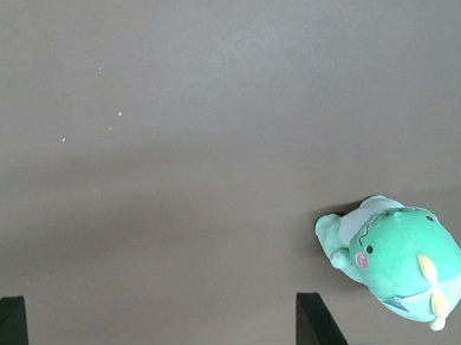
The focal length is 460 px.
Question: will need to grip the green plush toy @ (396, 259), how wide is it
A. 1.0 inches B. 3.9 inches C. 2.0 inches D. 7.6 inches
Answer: B

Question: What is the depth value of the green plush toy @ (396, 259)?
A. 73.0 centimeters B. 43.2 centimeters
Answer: B

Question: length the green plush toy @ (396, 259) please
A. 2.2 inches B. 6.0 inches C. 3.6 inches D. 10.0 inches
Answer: B

